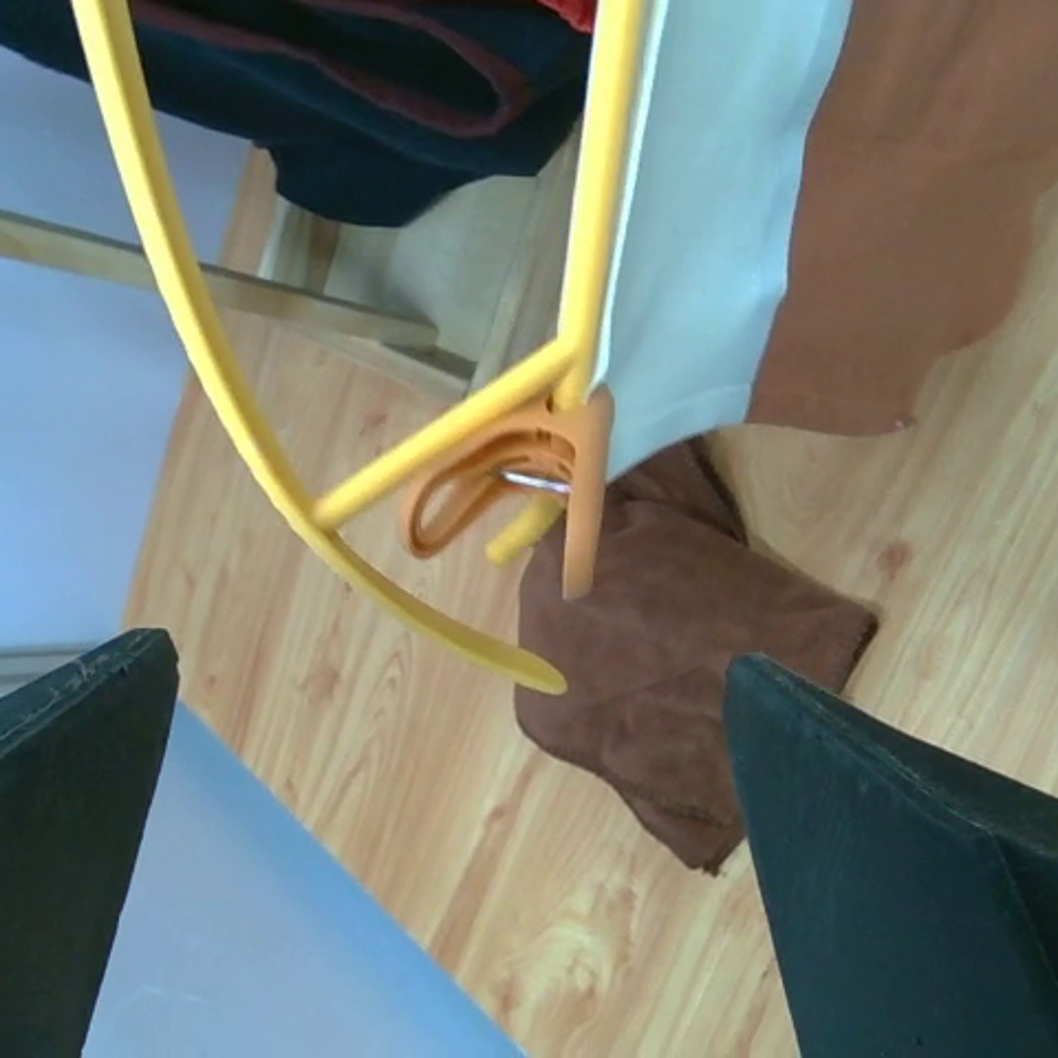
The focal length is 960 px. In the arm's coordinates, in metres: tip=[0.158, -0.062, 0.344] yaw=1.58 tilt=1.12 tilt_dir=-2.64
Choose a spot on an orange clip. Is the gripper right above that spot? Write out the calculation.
Orange clip: pixel (578, 474)
Going straight down, the gripper lands at: (1015, 618)
Offset right in the picture ≈ 0.000 m
Offset up in the picture ≈ 0.032 m
Picture right, in the arm's axes = (cos(yaw), sin(yaw)) = (cos(1.58), sin(1.58)) = (-0.009, 1.000)
Picture up, in the arm's axes = (-sin(yaw), cos(yaw)) = (-1.000, -0.009)
Move = offset right · picture right + offset up · picture up = 0.000 · (-0.009, 1.000) + 0.032 · (-1.000, -0.009) = (-0.032, 0.000) m
New position = tip + move = (0.158, -0.062) + (-0.032, 0.000) = (0.126, -0.062) m
Distance to move = √((-0.032)² + 0.000²) = 0.032 m
Lined up (within 0.02 m)? 0.032 ≥ 0.02, so no
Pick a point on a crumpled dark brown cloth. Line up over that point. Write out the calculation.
Crumpled dark brown cloth: pixel (666, 640)
Going straight down, the gripper lands at: (1015, 618)
Offset right in the picture ≈ -0.132 m
Offset up in the picture ≈ -0.014 m
Picture right, in the arm's axes = (cos(yaw), sin(yaw)) = (cos(1.58), sin(1.58)) = (-0.009, 1.000)
Picture up, in the arm's axes = (-sin(yaw), cos(yaw)) = (-1.000, -0.009)
Move = offset right · picture right + offset up · picture up = -0.132 · (-0.009, 1.000) + (-0.014) · (-1.000, -0.009) = (0.015, -0.132) m
New position = tip + move = (0.158, -0.062) + (0.015, -0.132) = (0.173, -0.194) m
Distance to move = √(0.015² + (-0.132)²) = 0.133 m
Already lined up (within 0.02 m)? 0.133 ≥ 0.02, so no
